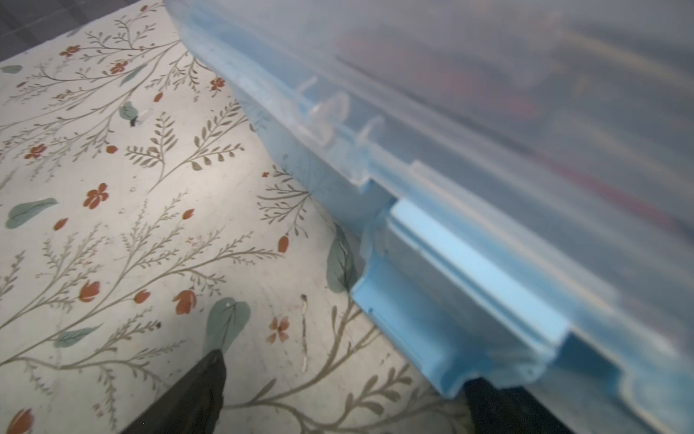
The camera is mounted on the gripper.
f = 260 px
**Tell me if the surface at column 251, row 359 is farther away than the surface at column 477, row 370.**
yep

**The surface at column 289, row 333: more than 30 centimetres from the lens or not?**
nope

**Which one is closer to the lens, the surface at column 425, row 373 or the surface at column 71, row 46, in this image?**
Pretty sure it's the surface at column 425, row 373.

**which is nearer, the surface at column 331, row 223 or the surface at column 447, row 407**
The surface at column 447, row 407, it seems.

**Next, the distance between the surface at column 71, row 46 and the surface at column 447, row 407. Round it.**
Straight line: 41 centimetres.

